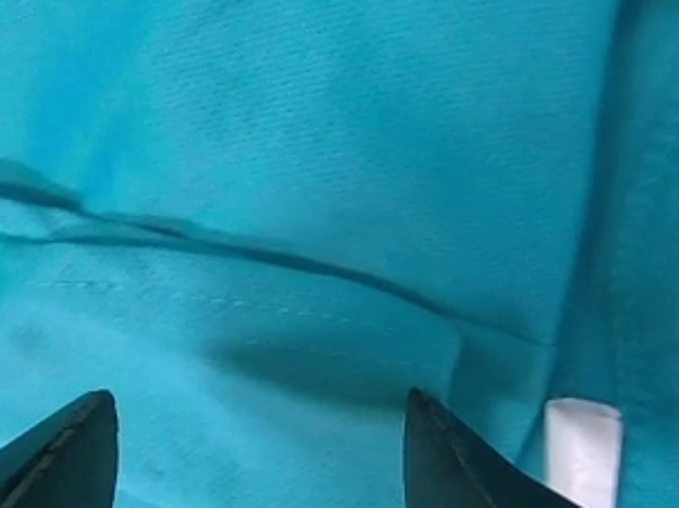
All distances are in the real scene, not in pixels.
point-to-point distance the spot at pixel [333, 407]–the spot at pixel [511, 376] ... 3cm.
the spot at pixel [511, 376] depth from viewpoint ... 16cm.
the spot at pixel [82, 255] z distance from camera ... 17cm.
